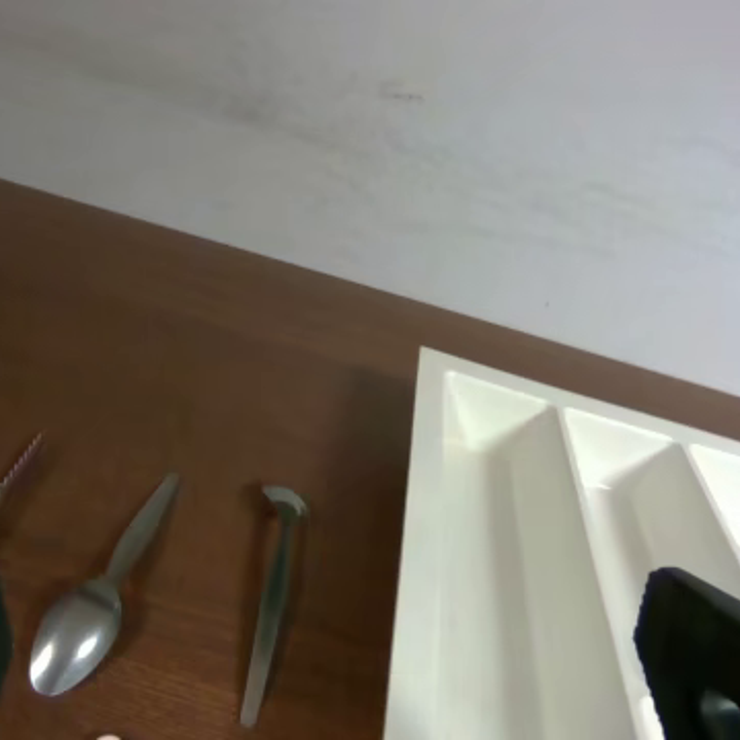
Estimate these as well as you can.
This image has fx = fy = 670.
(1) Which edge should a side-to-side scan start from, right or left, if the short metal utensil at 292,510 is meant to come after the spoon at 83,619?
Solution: left
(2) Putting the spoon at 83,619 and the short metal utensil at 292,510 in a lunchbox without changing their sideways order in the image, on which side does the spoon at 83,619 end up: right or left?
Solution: left
